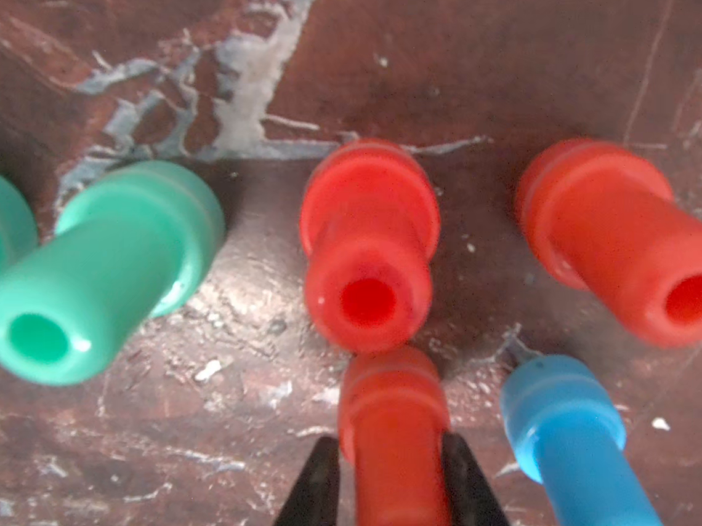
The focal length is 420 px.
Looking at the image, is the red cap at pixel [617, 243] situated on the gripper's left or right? right
